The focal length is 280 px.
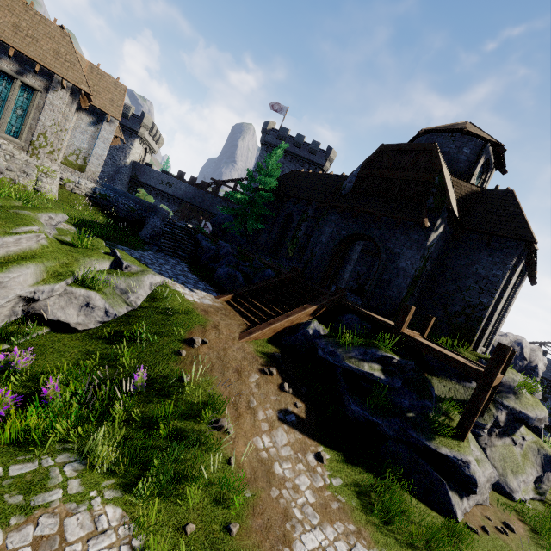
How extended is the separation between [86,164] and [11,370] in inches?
906

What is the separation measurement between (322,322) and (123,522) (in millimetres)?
9190

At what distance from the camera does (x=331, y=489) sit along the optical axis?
6797 mm

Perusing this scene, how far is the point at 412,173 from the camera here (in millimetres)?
14273

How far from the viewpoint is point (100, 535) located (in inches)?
158

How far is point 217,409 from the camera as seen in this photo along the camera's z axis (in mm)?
7066

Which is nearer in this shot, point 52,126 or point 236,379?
point 236,379

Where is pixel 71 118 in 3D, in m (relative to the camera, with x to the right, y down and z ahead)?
(-14.38, -11.09, 19.45)

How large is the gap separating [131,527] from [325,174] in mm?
24822

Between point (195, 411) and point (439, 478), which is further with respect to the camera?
point (439, 478)

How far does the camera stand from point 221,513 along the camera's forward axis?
201 inches

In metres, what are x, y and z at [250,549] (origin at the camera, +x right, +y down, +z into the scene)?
(-0.42, 4.68, 4.70)

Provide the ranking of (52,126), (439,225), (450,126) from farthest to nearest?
1. (52,126)
2. (450,126)
3. (439,225)

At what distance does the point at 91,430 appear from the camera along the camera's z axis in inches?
208

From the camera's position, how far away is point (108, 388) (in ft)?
21.8

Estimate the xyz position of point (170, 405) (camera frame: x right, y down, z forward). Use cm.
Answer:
(-239, 296, 625)

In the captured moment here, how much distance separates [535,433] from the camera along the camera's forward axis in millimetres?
12297

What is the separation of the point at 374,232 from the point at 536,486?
496 inches

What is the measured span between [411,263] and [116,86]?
27516 millimetres

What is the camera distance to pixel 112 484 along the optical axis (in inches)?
186

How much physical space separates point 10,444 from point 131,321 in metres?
4.12

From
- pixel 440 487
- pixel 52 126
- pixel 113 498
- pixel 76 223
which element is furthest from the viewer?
pixel 52 126
